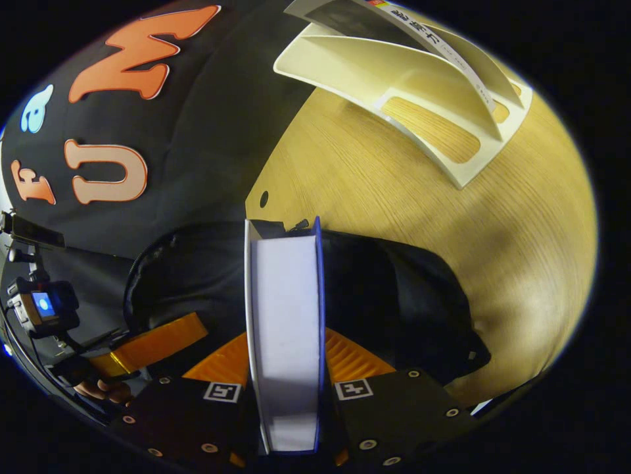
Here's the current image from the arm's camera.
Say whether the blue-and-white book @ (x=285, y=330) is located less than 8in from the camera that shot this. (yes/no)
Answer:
Yes.
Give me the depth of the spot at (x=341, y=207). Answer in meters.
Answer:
Depth: 0.341m.
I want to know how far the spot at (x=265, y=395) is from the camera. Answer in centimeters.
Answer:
That's 7.9cm.
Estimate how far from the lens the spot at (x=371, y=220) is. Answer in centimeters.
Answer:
About 28.7cm from the camera.
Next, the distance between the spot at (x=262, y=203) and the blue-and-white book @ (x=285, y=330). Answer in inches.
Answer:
Roughly 22.5in.
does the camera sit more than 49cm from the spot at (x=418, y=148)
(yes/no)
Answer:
No.
